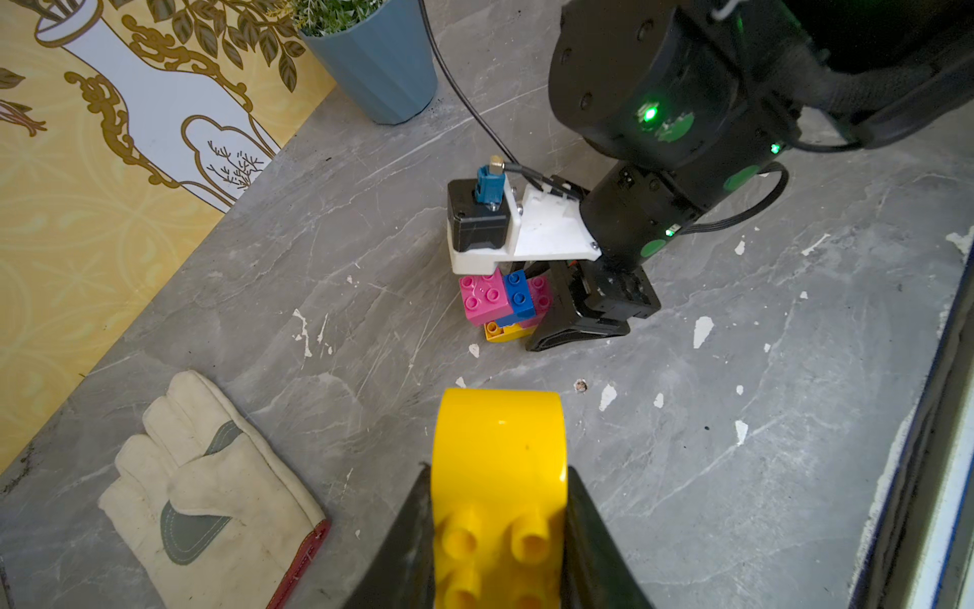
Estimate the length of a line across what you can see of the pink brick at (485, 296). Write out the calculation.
Actual span: about 3.1 cm
Opposite edges: (463, 303), (505, 290)
Apparent span = sqrt((505 - 463)^2 + (303 - 290)^2) = 44 px
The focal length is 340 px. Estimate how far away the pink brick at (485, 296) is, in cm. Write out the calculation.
Distance from the camera = focal length * actual span / apparent span = 340 * 3.1 / 44 = 24.0 cm
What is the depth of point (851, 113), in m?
0.118
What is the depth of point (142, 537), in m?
0.314
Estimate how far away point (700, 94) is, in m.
0.130
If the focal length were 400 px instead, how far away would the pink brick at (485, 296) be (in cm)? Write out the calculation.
Distance from the camera = focal length * actual span / apparent span = 400 * 3.1 / 44 = 28.2 cm
